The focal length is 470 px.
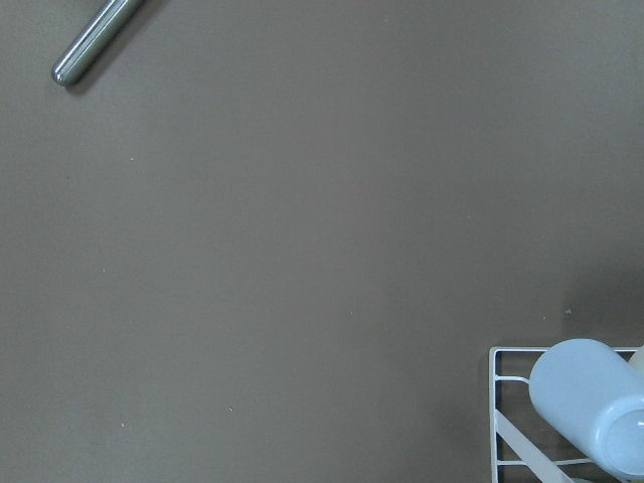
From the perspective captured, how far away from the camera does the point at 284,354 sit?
0.457 meters

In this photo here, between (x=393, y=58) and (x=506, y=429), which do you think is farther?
(x=393, y=58)

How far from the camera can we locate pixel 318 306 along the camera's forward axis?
45.8 centimetres

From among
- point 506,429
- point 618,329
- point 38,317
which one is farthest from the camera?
point 38,317

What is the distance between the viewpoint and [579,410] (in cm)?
30.8

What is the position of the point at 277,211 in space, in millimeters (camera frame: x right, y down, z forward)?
(-45, -32, 467)

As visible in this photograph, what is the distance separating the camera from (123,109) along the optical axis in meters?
0.483

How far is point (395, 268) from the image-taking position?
0.457 metres

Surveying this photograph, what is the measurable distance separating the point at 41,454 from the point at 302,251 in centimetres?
32.9

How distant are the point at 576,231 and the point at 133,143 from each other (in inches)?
17.64

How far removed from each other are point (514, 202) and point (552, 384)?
18.2 centimetres

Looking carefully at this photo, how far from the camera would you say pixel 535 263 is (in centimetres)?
45.0

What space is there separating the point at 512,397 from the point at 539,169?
221 mm

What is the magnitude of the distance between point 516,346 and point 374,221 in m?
0.180

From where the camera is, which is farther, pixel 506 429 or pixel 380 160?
pixel 380 160

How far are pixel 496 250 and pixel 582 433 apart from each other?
192 millimetres

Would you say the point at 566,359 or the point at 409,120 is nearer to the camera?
the point at 566,359

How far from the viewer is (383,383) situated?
1.476 feet

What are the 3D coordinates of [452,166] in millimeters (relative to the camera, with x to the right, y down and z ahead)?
(127, -77, 460)

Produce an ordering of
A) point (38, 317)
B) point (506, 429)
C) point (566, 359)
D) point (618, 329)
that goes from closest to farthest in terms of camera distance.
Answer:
point (566, 359)
point (506, 429)
point (618, 329)
point (38, 317)

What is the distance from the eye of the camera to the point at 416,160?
0.463 meters

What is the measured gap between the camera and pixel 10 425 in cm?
46.7

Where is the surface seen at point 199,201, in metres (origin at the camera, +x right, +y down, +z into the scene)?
(-0.124, -0.043, 0.472)
